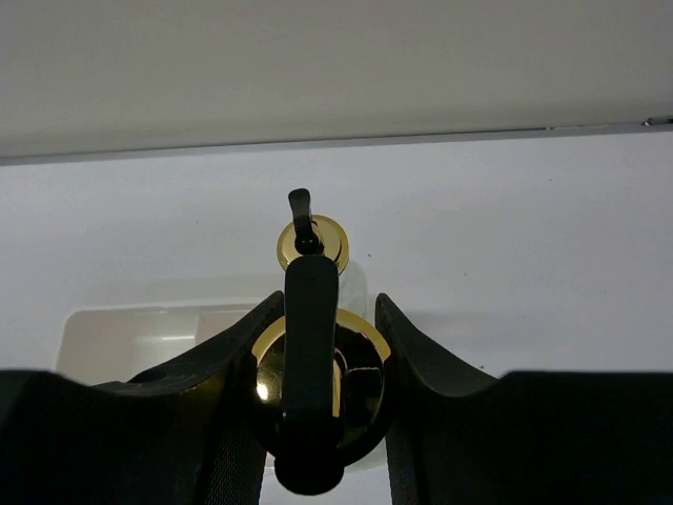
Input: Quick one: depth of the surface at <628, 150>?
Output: 20.1 in.
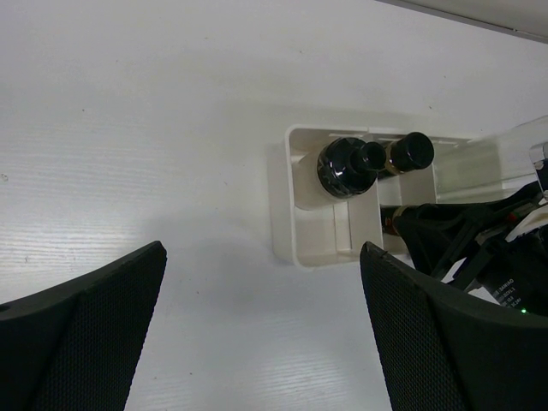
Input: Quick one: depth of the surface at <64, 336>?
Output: 3.1 in.
